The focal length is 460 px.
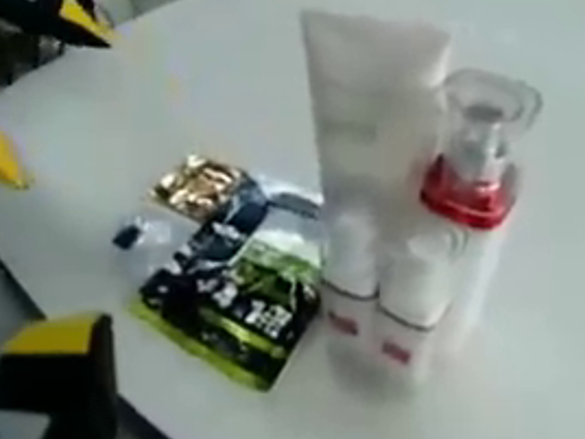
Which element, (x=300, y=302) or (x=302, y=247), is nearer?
(x=300, y=302)

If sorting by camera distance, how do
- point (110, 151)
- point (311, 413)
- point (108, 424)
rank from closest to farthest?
point (108, 424)
point (311, 413)
point (110, 151)

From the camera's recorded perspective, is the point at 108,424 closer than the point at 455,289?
Yes

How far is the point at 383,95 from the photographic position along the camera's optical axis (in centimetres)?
16.9

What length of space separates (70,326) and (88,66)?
1.844 feet

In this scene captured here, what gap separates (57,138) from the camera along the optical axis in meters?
0.449

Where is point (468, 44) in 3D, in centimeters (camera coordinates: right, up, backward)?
(22.5, 22.1, -52.8)

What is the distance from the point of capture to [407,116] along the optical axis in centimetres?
17.1

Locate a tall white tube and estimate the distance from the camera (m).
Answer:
[367,145], 0.186 m

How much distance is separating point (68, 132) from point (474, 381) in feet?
1.461

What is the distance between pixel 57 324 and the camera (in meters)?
0.102

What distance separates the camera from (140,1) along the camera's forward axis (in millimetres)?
2708

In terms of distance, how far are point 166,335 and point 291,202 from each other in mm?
142

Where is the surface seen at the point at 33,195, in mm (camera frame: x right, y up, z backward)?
(-246, 8, -387)

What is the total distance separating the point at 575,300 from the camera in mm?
264

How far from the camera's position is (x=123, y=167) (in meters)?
0.406

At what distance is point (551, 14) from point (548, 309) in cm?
57.1

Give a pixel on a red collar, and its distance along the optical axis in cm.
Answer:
(463, 193), 17.0 cm

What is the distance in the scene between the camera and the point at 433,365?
0.830 ft
